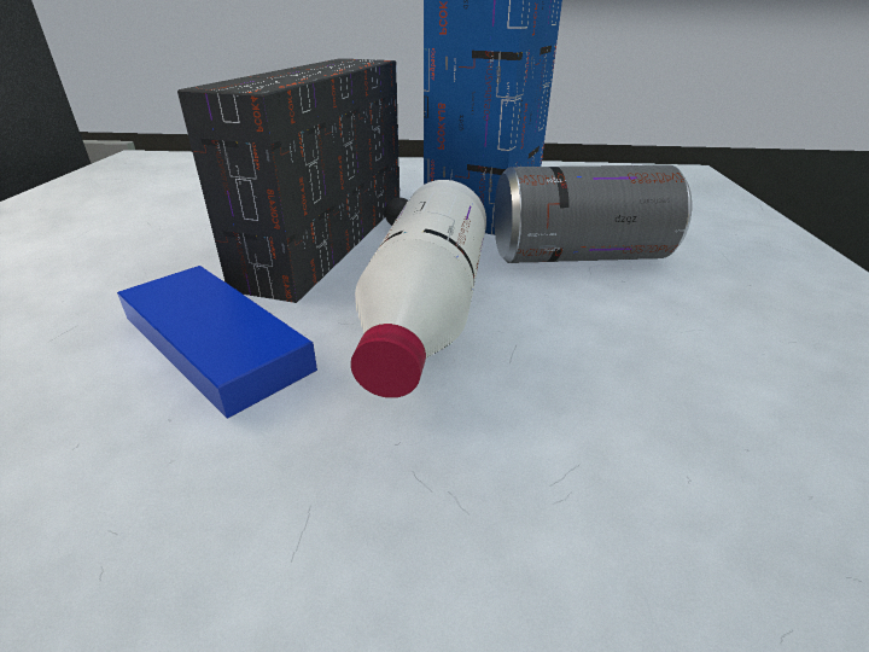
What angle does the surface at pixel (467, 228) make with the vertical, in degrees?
42
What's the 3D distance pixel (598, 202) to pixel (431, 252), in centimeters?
14.2
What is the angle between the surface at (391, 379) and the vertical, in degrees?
0
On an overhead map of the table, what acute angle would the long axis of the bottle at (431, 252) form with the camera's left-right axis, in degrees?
81
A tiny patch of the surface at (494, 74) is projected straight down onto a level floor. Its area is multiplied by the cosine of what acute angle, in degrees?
90
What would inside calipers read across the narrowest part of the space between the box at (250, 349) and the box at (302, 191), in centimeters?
0.8
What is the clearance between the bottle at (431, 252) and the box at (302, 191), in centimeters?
4.2
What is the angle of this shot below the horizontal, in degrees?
33
